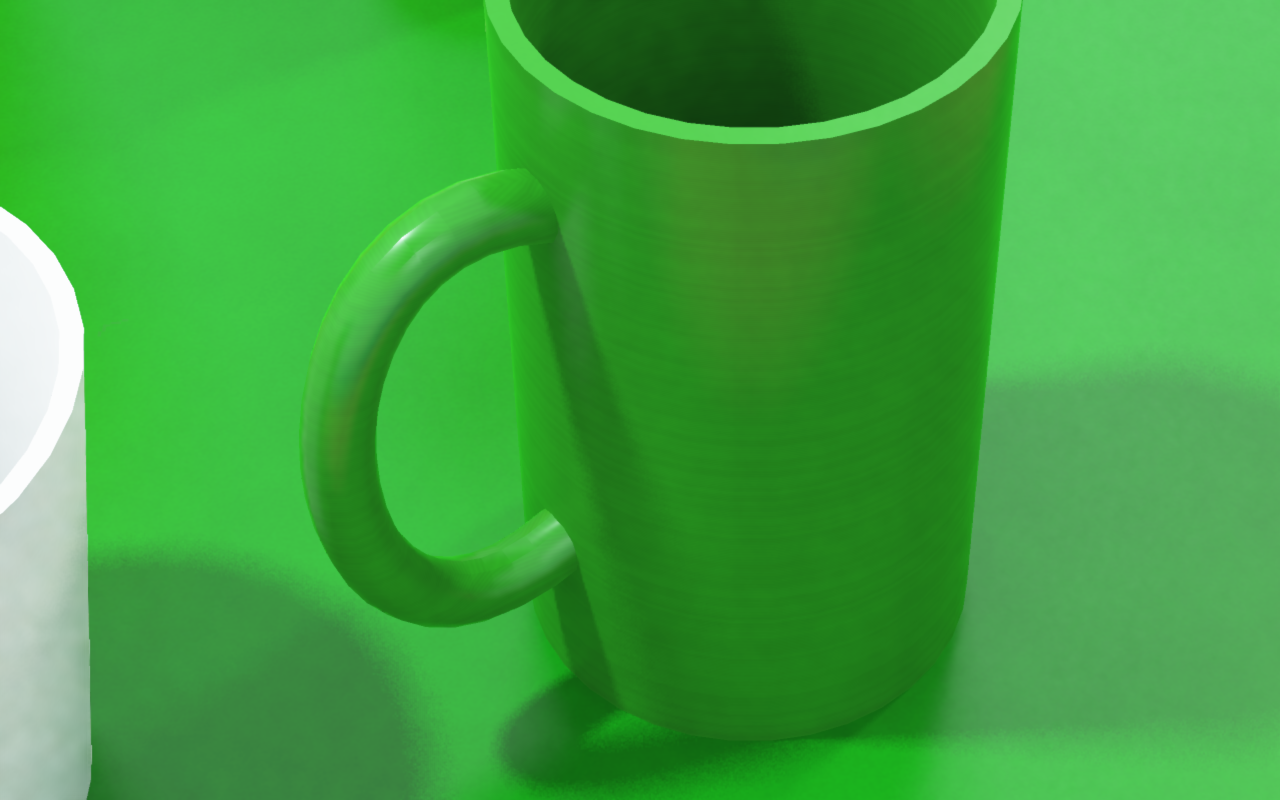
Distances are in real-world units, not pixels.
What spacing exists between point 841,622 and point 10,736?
0.115 metres

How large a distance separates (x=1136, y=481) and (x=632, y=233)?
133 millimetres

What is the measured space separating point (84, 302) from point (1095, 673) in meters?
0.184

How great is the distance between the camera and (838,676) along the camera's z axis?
393 millimetres

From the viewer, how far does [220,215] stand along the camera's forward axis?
48.4 cm

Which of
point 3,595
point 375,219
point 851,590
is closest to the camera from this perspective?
point 3,595

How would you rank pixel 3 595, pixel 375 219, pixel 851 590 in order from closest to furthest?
pixel 3 595, pixel 851 590, pixel 375 219

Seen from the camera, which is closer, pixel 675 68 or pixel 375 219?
pixel 675 68

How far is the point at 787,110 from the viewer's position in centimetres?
39.8

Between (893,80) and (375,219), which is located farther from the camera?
(375,219)

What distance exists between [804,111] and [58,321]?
0.115 metres

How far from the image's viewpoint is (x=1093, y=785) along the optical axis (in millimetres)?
393

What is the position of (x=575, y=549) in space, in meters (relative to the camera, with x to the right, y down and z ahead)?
(-0.009, 0.021, 0.387)

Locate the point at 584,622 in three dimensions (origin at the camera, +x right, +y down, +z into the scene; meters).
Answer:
(-0.008, 0.032, 0.397)

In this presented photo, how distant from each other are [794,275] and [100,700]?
5.43 inches

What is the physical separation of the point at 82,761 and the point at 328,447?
0.073 meters

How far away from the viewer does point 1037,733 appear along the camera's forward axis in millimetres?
400

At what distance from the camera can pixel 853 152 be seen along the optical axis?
1.056 feet

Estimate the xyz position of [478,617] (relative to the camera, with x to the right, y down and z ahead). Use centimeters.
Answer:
(-2.3, 3.1, 38.3)

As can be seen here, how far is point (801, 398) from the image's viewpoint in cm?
35.0

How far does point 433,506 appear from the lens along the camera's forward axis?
0.434 meters

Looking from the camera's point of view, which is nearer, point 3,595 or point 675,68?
point 3,595

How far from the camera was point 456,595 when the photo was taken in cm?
37.8
